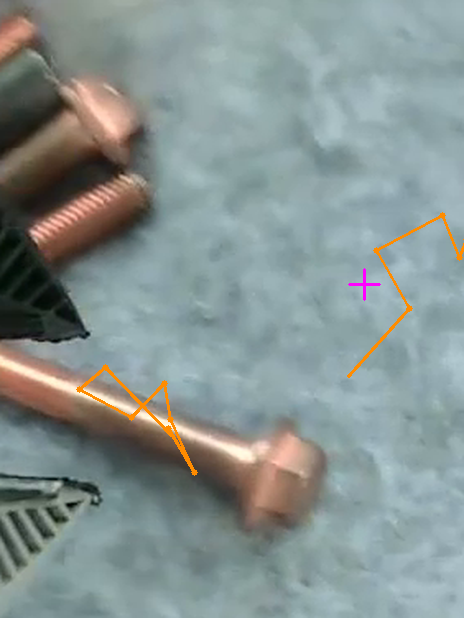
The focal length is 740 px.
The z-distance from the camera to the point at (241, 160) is 15.1 centimeters.
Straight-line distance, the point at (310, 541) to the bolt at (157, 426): 3.4 centimeters.
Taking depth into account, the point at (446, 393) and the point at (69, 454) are 7.1 centimeters apart.
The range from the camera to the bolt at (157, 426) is 13.1 centimeters.
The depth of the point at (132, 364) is 14.4 centimeters.
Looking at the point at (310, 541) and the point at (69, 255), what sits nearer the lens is the point at (310, 541).
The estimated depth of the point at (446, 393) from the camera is 13.3 centimeters.
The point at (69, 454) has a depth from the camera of 14.2 centimeters.
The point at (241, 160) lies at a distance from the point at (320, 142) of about 1.6 centimeters.
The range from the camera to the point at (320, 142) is 14.9 centimeters.
